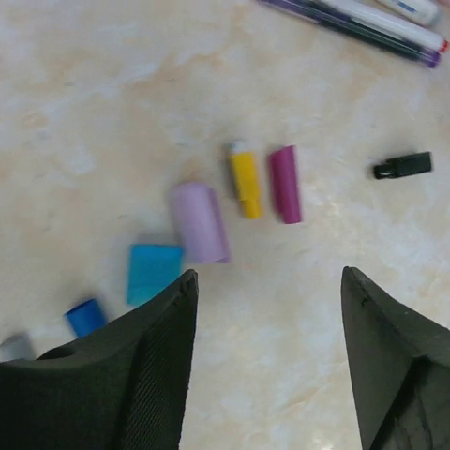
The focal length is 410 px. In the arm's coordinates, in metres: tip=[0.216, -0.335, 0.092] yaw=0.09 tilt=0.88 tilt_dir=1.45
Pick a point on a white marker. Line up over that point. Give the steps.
White marker: at (422, 33)
Where the gripper would land: (238, 257)
Offset right in the picture ~ 0.104 m
Offset up in the picture ~ 0.130 m
Picture right, in the arm's axes = (cos(yaw), sin(yaw)) = (cos(0.09), sin(0.09)) = (0.996, 0.090)
Picture up, in the arm's axes = (-sin(yaw), cos(yaw)) = (-0.090, 0.996)
Move = offset right * picture right + offset up * picture up = 0.104 * (0.996, 0.090) + 0.130 * (-0.090, 0.996) = (0.092, 0.139) m
Target = tip + move = (0.216, -0.335) + (0.092, 0.139) = (0.308, -0.196) m
Length of the move = sqrt(0.092**2 + 0.139**2) = 0.167 m
Lined up before moving (within 0.02 m)? 0.167 >= 0.02, so no
